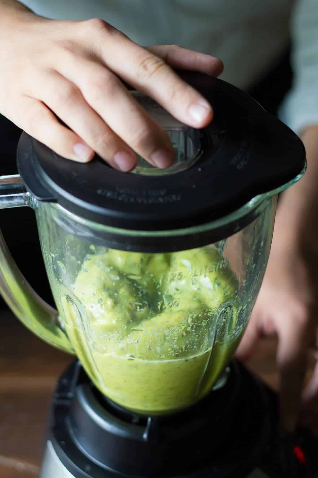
The black blender lid — depth? (Unit: cm)
Maybe 40.7 centimetres.
Which one is farther, camera-wise: the point at (x=70, y=389) or the point at (x=58, y=29)?
The point at (x=70, y=389) is the farther one.
How far away from the viewer does the point at (x=21, y=103) sit? (Unit: cm)
Maybe 46.9 centimetres.
Let me know the depth of the point at (x=106, y=367). (Unit: cm)
Its depth is about 51.3 centimetres.
